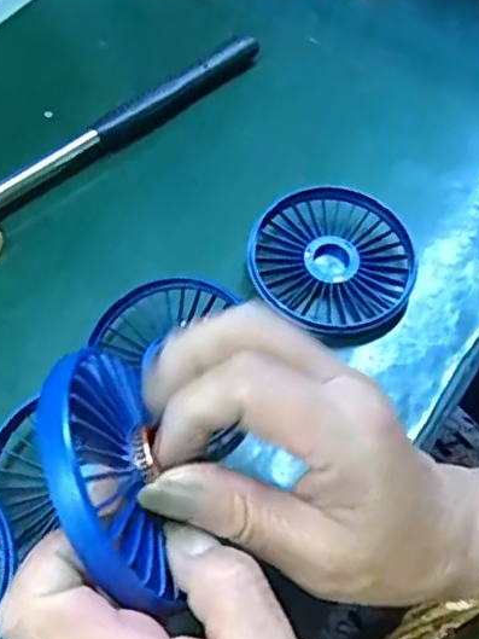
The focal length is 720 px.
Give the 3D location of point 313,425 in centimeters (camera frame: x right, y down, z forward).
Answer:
(2.2, 3.1, 21.3)

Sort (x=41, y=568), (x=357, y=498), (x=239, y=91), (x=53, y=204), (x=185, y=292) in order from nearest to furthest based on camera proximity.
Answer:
(x=41, y=568)
(x=357, y=498)
(x=185, y=292)
(x=53, y=204)
(x=239, y=91)

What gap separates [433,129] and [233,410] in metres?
0.30

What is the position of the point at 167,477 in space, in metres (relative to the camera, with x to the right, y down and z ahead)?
(-0.022, 0.047, 0.214)

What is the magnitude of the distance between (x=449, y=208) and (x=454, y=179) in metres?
0.02

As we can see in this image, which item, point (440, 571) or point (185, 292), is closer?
point (440, 571)

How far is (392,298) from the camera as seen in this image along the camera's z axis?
38.1cm

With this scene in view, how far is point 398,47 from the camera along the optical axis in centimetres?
48.8

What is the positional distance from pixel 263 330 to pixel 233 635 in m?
0.09

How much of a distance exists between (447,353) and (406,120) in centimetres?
16.4

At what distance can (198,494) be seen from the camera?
0.21 m

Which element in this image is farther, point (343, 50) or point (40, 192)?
point (343, 50)

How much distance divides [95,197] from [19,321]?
9.3 cm

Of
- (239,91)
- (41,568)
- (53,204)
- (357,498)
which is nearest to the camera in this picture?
(41,568)

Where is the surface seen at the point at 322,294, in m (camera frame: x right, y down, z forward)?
(0.044, -0.014, 0.383)

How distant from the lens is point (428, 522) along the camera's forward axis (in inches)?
9.04

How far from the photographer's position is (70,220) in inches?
16.14

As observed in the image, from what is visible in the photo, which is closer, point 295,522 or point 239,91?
point 295,522

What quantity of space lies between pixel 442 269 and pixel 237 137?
0.15m

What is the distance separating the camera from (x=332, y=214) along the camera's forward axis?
40.6 cm

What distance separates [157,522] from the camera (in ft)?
0.72

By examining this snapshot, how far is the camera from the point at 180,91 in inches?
17.45

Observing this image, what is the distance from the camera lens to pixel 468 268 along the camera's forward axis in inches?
15.45
